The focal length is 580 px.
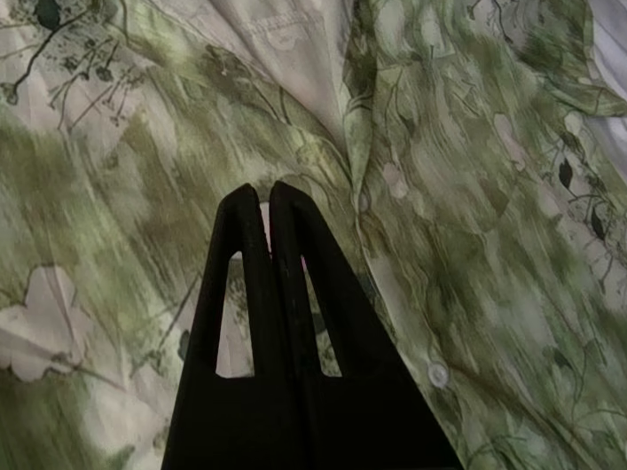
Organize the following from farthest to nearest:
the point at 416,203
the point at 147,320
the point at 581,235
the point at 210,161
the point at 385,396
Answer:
the point at 581,235, the point at 416,203, the point at 210,161, the point at 147,320, the point at 385,396

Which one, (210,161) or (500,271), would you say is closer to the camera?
(210,161)

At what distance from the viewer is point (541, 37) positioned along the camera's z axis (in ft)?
1.597

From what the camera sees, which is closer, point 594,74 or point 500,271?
point 500,271

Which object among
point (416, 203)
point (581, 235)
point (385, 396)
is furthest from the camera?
point (581, 235)

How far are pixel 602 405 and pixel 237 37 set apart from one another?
12.94 inches

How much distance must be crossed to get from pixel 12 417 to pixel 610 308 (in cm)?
39.4

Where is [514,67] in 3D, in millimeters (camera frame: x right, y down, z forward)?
(144, -123, 452)

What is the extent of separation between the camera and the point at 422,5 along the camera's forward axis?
1.328ft

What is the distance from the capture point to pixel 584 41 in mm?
523

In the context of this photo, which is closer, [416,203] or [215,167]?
[215,167]

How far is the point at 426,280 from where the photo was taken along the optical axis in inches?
13.61

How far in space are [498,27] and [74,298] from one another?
1.208 ft

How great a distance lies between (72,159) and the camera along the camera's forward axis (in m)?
0.249

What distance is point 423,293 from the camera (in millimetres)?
342

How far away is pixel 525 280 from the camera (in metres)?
0.395

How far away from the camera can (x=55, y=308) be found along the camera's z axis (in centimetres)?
21.9

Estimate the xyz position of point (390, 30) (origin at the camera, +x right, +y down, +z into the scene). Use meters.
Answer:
(0.048, -0.134, 0.391)

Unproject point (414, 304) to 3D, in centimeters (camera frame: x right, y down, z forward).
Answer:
(5.3, 3.8, 33.4)

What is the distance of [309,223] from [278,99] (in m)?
0.202

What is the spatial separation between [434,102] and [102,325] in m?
0.263

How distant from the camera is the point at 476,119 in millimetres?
410

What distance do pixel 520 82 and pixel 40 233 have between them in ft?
1.192
